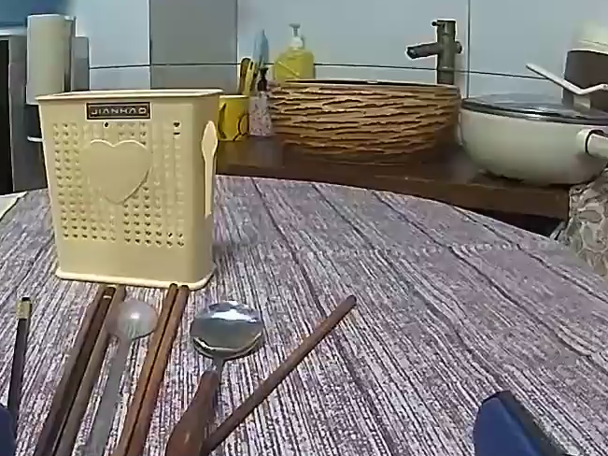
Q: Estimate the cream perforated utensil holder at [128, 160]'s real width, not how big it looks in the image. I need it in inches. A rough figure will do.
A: 5in.
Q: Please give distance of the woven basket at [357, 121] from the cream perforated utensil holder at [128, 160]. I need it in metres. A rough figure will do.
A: 0.60m.
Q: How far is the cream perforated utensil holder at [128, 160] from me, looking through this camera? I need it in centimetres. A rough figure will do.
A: 43cm.
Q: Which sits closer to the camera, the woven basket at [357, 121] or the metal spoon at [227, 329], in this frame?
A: The metal spoon.
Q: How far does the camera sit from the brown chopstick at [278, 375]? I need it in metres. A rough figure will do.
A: 0.33m.
